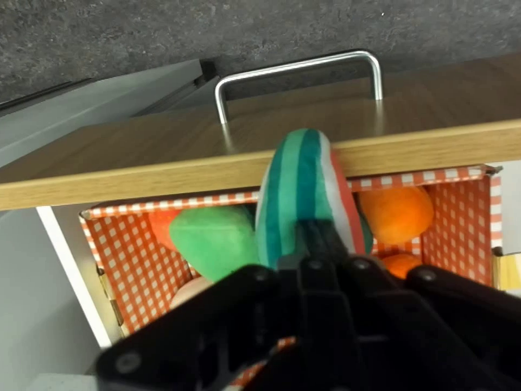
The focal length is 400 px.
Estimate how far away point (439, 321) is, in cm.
9.3
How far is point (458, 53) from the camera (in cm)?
90.6
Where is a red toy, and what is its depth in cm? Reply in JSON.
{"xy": [162, 222], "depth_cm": 32.0}
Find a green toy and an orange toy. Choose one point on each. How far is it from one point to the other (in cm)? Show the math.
Green toy: pixel (211, 239), depth ≈ 26.9 cm
Orange toy: pixel (395, 214), depth ≈ 26.6 cm
Difference in the image plane ≈ 12.5 cm
Depth difference = 26.9 − 26.6 = 0.3 cm
Distance = √(difference in the image plane² + depth difference²) = √(12.5² + 0.3²) = 12.5 cm
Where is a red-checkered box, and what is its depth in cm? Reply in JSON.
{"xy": [461, 222], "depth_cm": 24.9}
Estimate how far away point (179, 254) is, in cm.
37.5
